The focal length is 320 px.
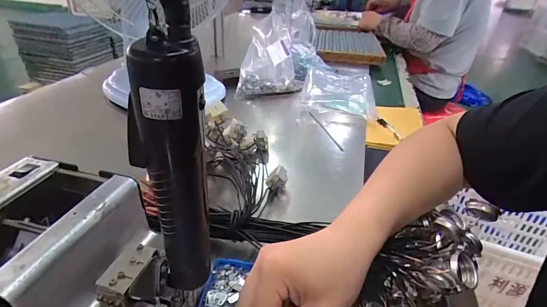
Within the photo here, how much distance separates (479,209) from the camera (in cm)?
26.5

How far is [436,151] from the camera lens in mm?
377

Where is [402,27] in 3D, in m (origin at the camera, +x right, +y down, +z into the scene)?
(0.559, -0.545, 1.367)

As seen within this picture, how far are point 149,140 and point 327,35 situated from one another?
148.8 centimetres

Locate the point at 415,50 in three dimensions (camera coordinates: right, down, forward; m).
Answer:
(0.594, -0.432, 1.318)

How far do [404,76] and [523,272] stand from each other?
0.71 meters

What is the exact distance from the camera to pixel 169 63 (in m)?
0.15

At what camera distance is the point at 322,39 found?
1.45m

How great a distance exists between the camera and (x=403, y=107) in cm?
84.7

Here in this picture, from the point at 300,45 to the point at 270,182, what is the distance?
0.69m

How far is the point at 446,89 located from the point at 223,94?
1.13m

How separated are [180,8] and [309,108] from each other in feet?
2.02

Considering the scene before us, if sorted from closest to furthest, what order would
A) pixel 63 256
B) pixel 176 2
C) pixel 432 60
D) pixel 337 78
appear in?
pixel 176 2
pixel 63 256
pixel 337 78
pixel 432 60

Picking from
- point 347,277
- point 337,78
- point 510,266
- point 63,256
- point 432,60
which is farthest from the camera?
point 432,60

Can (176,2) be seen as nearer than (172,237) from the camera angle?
Yes

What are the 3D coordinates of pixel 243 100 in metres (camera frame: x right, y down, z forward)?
(-0.077, -0.136, 0.817)

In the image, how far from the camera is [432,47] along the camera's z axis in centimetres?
131.7

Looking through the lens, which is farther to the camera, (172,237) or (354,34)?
(354,34)

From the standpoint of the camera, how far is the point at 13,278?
0.631 ft

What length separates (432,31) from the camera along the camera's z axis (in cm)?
127.2

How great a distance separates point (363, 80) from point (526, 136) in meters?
0.64

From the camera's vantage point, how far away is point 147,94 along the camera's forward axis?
0.16 meters

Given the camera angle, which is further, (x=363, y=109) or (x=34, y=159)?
(x=363, y=109)
